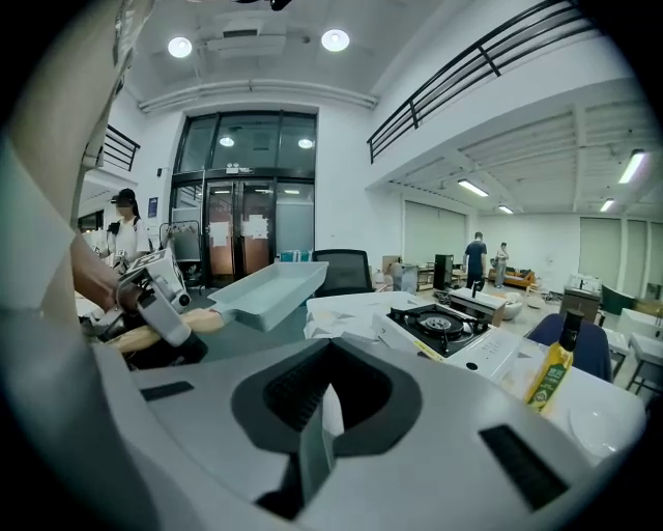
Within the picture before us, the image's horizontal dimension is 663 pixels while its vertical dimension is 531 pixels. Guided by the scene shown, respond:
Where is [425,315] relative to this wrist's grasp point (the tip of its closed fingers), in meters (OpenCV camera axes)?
(0.209, 0.057, 0.198)

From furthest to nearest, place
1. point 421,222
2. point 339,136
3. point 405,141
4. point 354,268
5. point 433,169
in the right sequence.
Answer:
1. point 421,222
2. point 339,136
3. point 433,169
4. point 405,141
5. point 354,268

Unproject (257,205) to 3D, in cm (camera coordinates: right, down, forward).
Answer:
(-126.5, -99.9, 239.1)

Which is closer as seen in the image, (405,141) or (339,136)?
(405,141)

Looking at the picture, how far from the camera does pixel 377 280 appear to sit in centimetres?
281.5

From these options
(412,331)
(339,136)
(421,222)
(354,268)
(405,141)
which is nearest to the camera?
(412,331)

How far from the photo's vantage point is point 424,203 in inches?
121.05

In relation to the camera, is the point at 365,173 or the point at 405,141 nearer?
the point at 405,141

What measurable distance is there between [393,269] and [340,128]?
292.5 cm

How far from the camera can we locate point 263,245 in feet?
8.207

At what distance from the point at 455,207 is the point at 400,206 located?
1868 millimetres

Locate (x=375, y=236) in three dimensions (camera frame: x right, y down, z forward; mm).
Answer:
(811, -539, 2888)

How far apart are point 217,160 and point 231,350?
3.022 metres

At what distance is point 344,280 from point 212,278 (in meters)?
2.555

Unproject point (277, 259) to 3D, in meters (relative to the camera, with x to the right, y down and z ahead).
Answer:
(-0.920, -0.092, 2.503)

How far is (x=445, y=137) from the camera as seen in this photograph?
1.040 m

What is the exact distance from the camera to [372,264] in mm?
2956

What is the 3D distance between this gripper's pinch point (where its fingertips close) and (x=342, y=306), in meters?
0.421

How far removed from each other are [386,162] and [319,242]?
5.371 feet

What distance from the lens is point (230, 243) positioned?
234.6cm

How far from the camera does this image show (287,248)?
2.642 metres

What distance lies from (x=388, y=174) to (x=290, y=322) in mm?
2358

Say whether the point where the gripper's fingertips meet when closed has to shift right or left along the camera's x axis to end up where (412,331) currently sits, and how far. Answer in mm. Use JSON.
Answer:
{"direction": "right", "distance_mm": 152}

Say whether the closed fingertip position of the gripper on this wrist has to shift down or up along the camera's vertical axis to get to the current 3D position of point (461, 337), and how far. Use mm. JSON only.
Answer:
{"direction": "down", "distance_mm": 73}

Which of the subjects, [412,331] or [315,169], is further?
[315,169]

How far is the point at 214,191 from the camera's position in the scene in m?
2.153

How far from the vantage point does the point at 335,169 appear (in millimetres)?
2514
